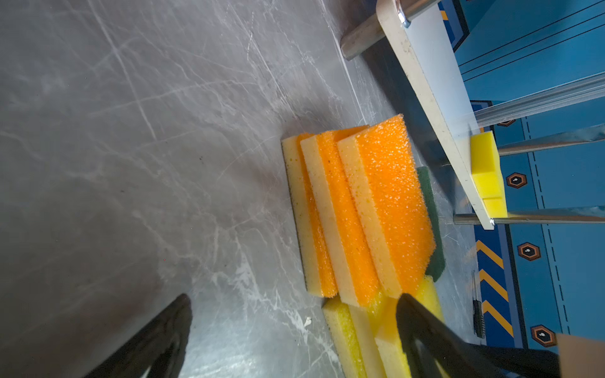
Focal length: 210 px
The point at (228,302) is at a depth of 12.7 cm.
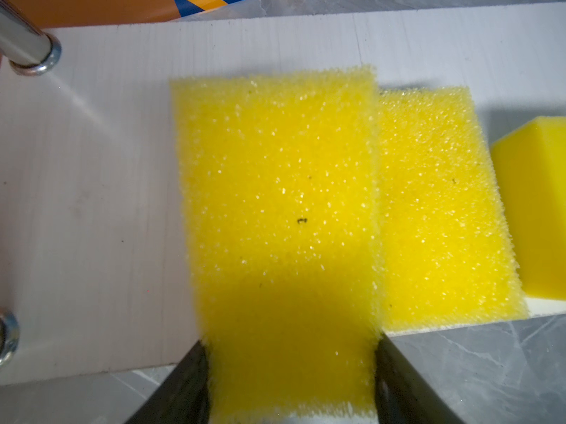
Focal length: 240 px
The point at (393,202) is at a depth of 11.4 cm.
